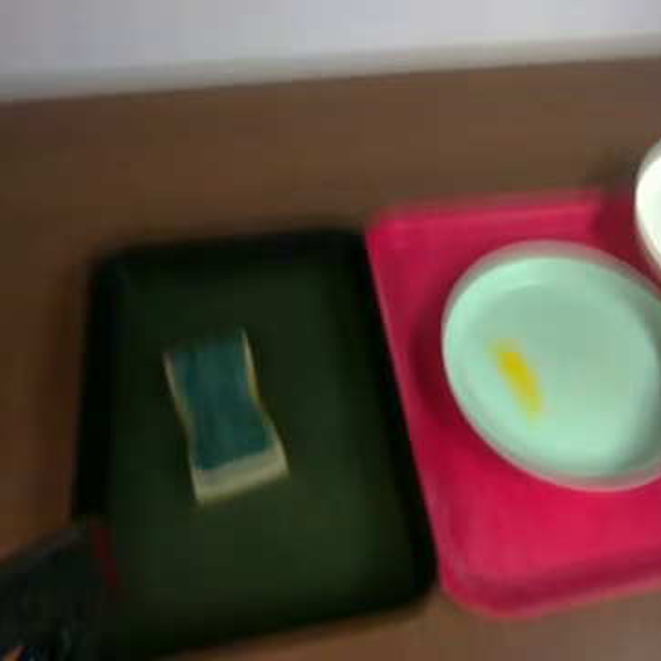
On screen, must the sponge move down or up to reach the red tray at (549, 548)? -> Down.
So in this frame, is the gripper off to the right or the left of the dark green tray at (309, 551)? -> Right.
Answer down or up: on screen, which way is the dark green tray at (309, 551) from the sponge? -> Down.
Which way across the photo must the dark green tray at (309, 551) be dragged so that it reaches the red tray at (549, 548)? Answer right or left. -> Right.
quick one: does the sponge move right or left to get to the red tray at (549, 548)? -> Right.
